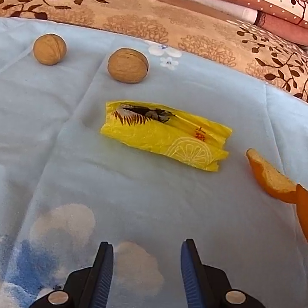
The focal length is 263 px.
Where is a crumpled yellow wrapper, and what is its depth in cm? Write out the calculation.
Location: (167, 140)
Edge pixels: (106, 112), (228, 152)
Apparent size = sqrt((228 - 106)**2 + (152 - 112)**2) = 128 px
True size ~ 9.2 cm
Distance = focal length * true size / apparent size = 263 * 9.2 / 128 = 18.9 cm
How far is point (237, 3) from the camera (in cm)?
51.9
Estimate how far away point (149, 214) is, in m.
0.159
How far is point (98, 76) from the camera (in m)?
0.239
